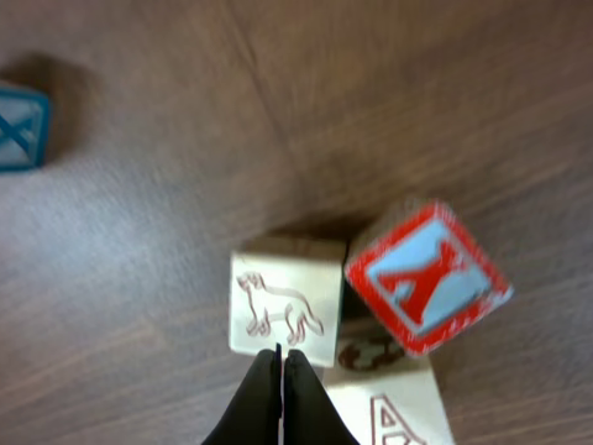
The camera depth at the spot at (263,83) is 12.8 centimetres.
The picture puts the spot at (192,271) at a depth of 14.5 centimetres.
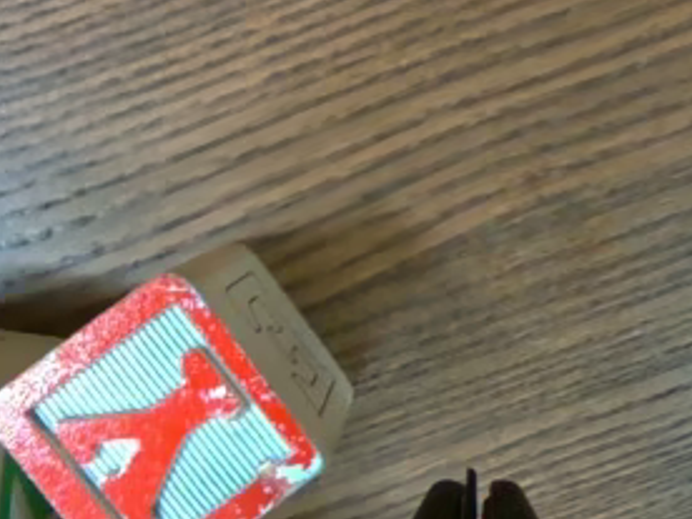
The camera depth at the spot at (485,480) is 12.8 centimetres.
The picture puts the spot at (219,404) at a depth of 9.9 centimetres.
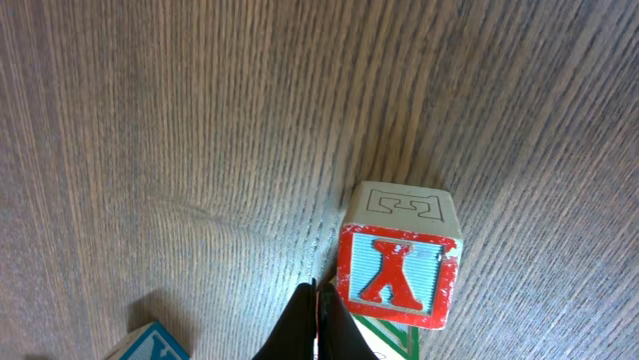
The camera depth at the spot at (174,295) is 15.7 centimetres.
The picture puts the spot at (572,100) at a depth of 8.6 centimetres.
